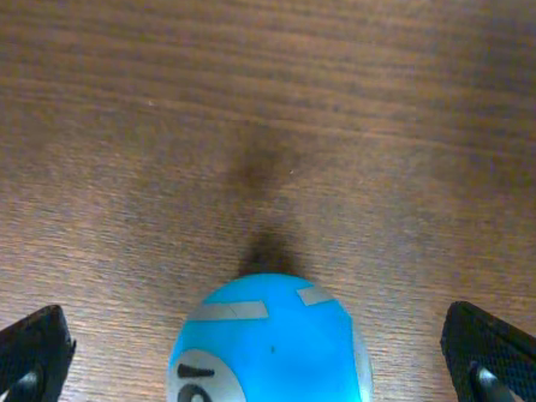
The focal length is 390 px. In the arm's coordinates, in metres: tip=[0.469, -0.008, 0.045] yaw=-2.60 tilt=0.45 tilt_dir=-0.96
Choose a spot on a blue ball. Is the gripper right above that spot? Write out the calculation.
Blue ball: at (272, 342)
Spot straight below the gripper: (258, 316)
Gap right in the image ≈ 0.004 m
Gap up in the image ≈ -0.006 m
Image right, in the arm's axes = (cos(yaw), sin(yaw)) = (cos(-2.60), sin(-2.60)) = (-0.857, -0.516)
Image up, in the arm's axes = (-sin(yaw), cos(yaw)) = (0.516, -0.857)
Move = gap right × image right + gap up × image up = 0.004 × (-0.857, -0.516) + (-0.006) × (0.516, -0.857) = (-0.007, 0.003) m
New position = tip + move = (0.469, -0.008) + (-0.007, 0.003) = (0.462, -0.005) m
Length of the move = √((-0.007)² + 0.003²) = 0.008 m
Lined up (within 0.02 m)? 0.008 < 0.02, so yes
